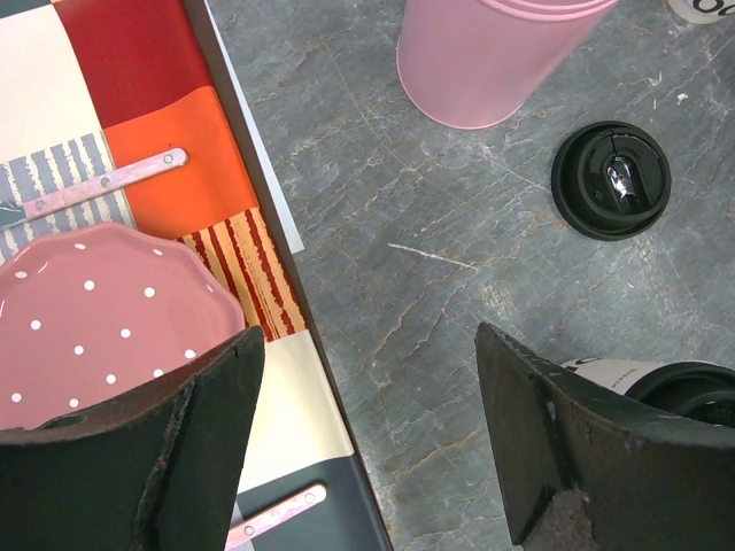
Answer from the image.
Point to a pink dotted plate.
x=105, y=311
Say the depth of the loose black lid. Use a full sentence.
Judging by eye, the loose black lid is 319 mm from the camera.
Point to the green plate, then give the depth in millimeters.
This image doesn't seem to have a green plate in it.
